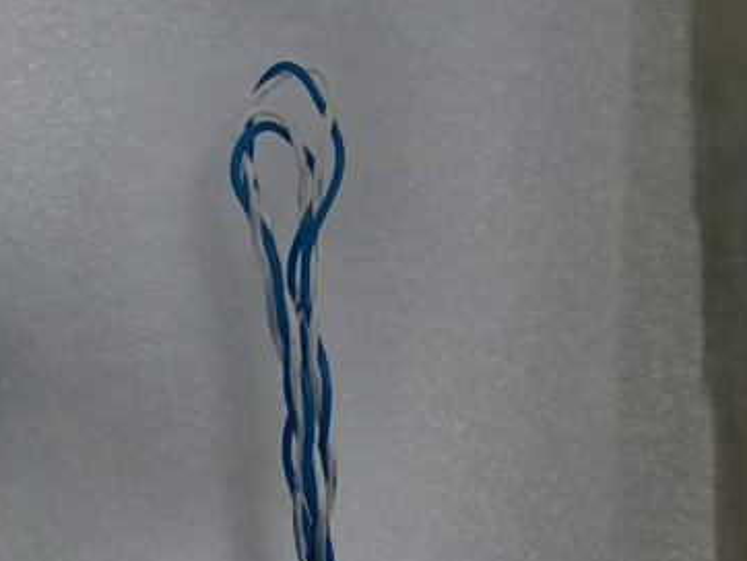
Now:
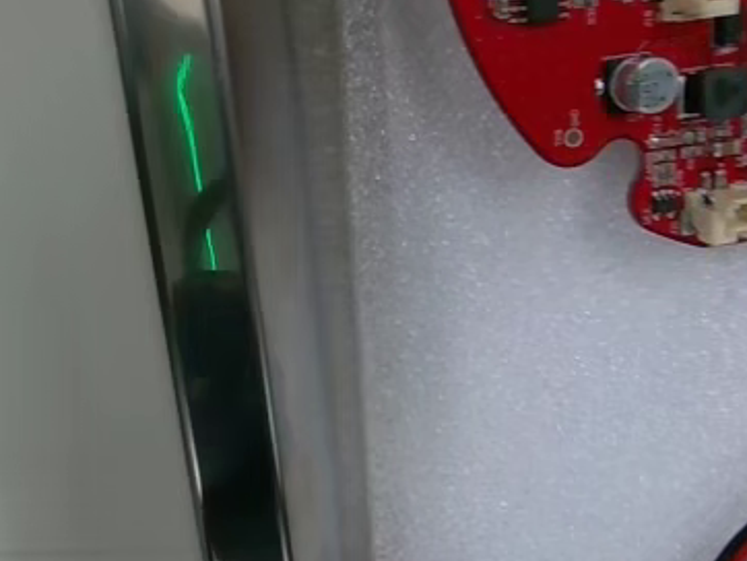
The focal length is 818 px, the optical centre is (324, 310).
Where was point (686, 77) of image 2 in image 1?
out of view
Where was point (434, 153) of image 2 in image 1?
out of view
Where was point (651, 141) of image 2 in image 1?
out of view
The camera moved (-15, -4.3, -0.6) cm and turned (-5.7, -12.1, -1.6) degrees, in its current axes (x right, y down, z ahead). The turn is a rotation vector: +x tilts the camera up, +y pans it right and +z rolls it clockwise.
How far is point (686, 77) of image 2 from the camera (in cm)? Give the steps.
Match in image 1: out of view, so can't triangulate
Depth ≈ 9.5 cm
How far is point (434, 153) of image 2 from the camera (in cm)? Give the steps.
Match in image 1: out of view, so can't triangulate
Depth ≈ 11.2 cm
